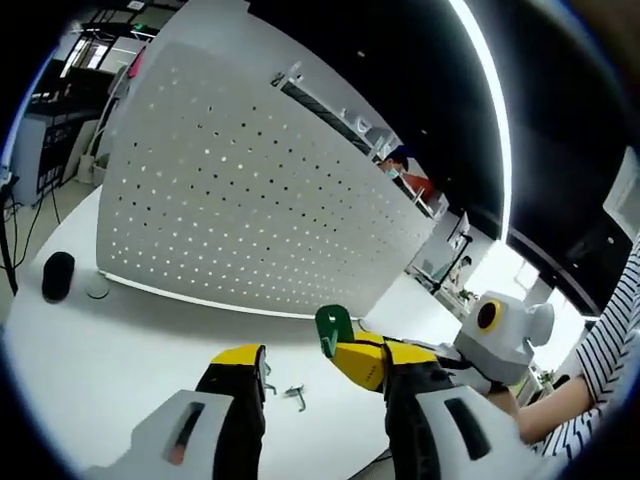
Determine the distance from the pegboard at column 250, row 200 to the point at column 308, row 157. about 106 millimeters
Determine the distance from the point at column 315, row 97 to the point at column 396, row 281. about 2027 millimeters
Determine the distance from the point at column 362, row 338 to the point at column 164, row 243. about 297 millimeters
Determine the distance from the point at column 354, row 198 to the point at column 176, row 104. about 325 millimeters
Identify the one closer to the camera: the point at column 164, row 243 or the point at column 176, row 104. the point at column 176, row 104
